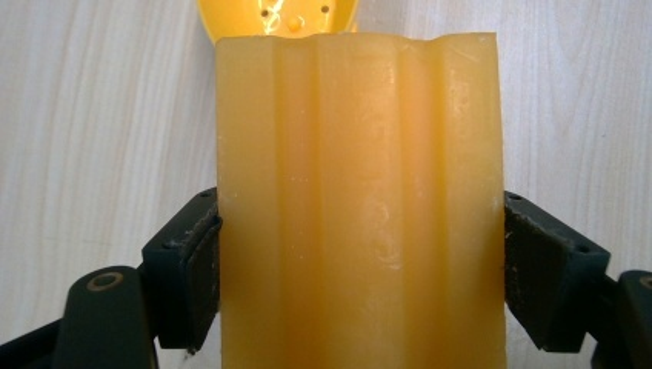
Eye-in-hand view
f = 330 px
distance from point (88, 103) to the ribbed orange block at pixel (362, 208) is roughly 8.5 inches
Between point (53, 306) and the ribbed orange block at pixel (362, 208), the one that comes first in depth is the ribbed orange block at pixel (362, 208).
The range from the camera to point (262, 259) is 3.1 inches.
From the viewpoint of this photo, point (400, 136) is 3.0 inches away.
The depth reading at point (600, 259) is 2.5 inches.
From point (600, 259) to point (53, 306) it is 10.5 inches.
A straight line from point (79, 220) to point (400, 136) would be 8.5 inches long.
